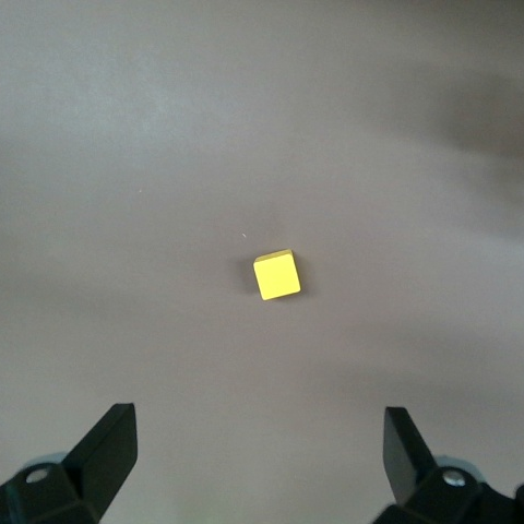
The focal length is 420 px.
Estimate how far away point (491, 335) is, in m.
0.583
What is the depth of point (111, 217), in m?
0.567
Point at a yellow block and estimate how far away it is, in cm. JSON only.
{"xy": [276, 276], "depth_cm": 52.7}
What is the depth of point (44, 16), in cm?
52.8
